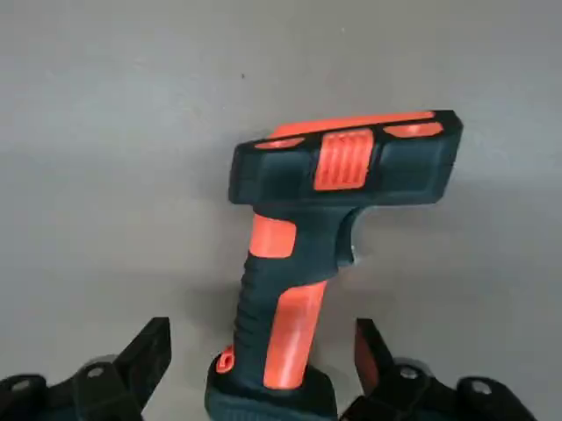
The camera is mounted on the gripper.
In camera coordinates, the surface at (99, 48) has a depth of 7.6 inches.
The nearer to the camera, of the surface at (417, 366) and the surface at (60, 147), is the surface at (417, 366).
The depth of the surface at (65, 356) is 8.9 inches.
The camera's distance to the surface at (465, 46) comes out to 7.7 inches.
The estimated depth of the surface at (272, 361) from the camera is 7.1 inches.
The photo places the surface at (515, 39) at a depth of 7.7 inches.
